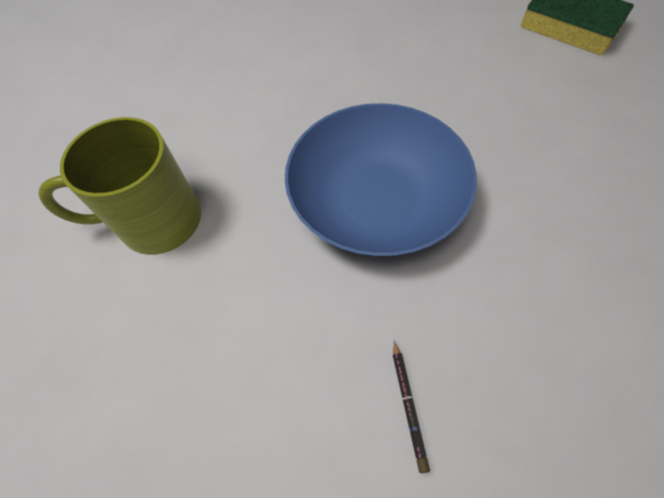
closer to camera (the pencil at column 410, row 411 vs the point at column 303, row 178) ... pencil at column 410, row 411
which farther the bowl at column 380, row 179 vs the mug at column 137, row 207 ... bowl
the point at column 388, row 178 observed depth (mm) ... 421
the sponge at column 578, row 21 observed depth (mm) ... 485
